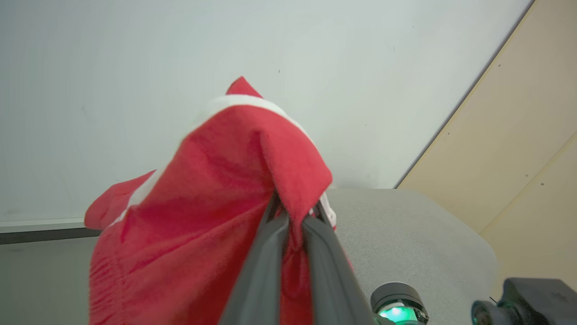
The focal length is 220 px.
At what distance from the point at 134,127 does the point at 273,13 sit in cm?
41.8

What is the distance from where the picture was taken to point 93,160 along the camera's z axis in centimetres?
48.2

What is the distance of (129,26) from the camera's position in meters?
0.40

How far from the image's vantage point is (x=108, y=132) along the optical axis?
471 millimetres

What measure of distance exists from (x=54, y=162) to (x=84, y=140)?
7.7cm

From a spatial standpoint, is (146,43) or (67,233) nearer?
(146,43)

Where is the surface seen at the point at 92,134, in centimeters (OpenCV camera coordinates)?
(-42.4, -8.0, 45.6)

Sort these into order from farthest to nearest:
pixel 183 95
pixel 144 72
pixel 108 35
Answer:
pixel 183 95 → pixel 144 72 → pixel 108 35

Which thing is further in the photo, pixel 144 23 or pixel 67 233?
pixel 67 233

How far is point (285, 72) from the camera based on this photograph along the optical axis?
0.58 m

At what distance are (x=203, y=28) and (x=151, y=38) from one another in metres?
0.11

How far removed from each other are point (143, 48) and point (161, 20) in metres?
0.07

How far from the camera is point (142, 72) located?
44.9 centimetres

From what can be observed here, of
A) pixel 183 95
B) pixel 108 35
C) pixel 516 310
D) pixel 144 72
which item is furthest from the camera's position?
pixel 183 95

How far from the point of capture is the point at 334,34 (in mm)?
570

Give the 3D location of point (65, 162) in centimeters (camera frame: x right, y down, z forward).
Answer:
(-48.5, -2.1, 45.3)

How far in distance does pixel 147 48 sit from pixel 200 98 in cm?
14.5

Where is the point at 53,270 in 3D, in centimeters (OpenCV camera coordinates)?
(-57.4, 23.9, 49.7)

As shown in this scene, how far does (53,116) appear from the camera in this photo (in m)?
0.40

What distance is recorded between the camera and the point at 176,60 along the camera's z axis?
0.47 meters

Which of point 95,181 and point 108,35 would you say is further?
point 95,181

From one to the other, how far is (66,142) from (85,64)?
0.17 m

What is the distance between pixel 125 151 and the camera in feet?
1.69
